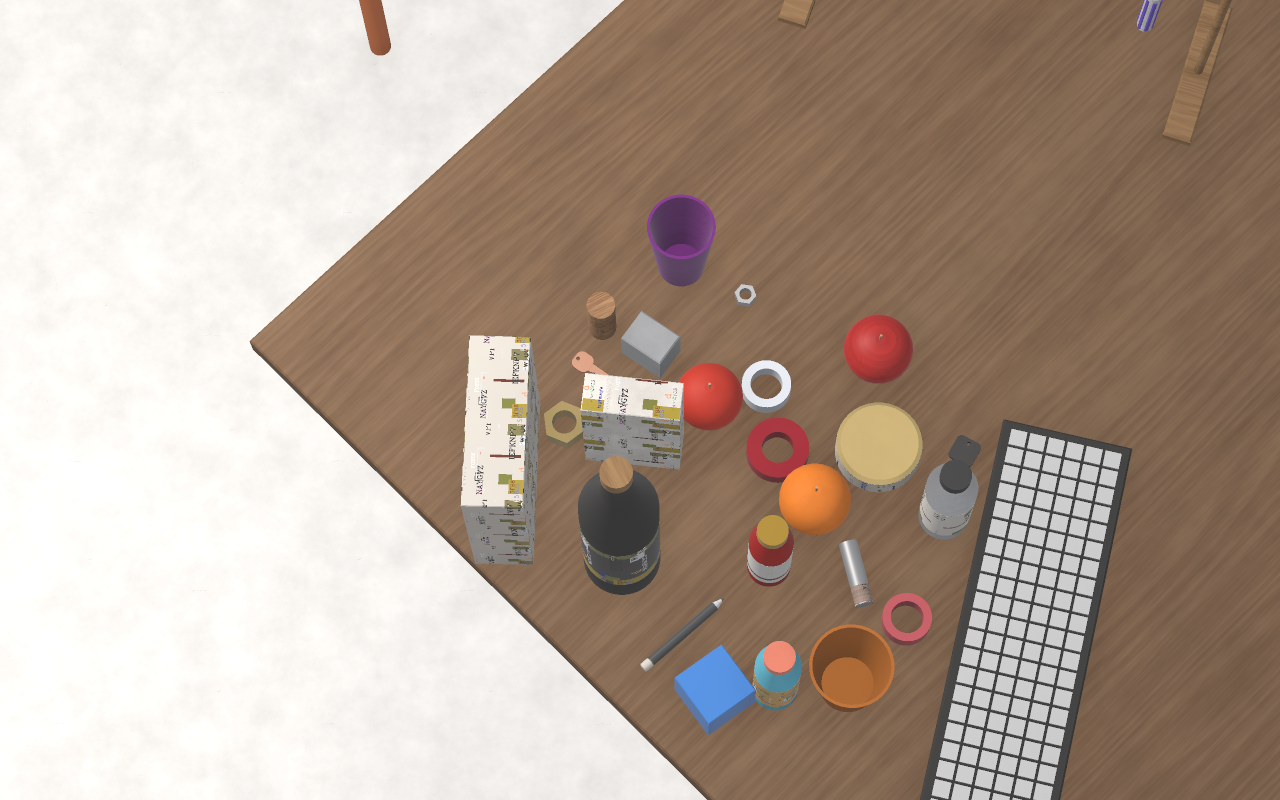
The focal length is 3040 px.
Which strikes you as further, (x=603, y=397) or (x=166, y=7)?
(x=166, y=7)

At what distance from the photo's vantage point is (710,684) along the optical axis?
9.520ft

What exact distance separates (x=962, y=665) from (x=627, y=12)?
2.536 feet

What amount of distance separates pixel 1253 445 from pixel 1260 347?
104 millimetres

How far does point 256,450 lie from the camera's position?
3.83 m

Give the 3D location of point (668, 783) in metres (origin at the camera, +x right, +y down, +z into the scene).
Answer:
(0.035, 0.467, 3.700)

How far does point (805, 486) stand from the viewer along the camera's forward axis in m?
2.95

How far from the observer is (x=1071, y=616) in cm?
295.7

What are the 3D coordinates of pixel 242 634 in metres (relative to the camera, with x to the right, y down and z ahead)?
(-0.492, 0.290, 3.763)

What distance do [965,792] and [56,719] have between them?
1.32 meters

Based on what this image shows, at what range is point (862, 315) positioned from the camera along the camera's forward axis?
3072 mm

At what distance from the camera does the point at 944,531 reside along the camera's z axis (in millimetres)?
2971

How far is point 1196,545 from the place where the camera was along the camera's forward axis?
9.826 ft

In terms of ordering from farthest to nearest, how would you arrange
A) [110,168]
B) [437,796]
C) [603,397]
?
[110,168] → [437,796] → [603,397]

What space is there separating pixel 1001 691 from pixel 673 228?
566 millimetres

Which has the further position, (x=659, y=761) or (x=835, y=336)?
(x=659, y=761)

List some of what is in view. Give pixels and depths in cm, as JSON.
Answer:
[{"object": "bottle", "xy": [948, 500], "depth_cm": 289.2}, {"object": "pen", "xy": [680, 635], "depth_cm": 296.4}]

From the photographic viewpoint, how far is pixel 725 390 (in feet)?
9.80
